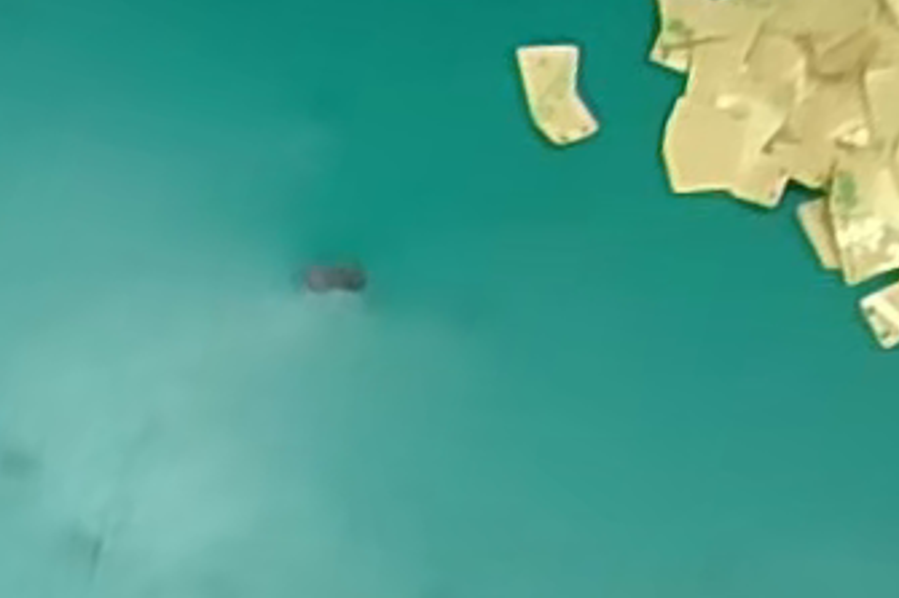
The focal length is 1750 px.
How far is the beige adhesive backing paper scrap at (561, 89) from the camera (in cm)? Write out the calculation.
Edges: (544, 44), (570, 146)
True size ≈ 2.0 cm
Size in the image = √((570 - 544)² + (146 - 44)²) = 105 px
Depth = focal length × true size / size in the image = 1750 × 2.0 / 105 = 33.3 cm
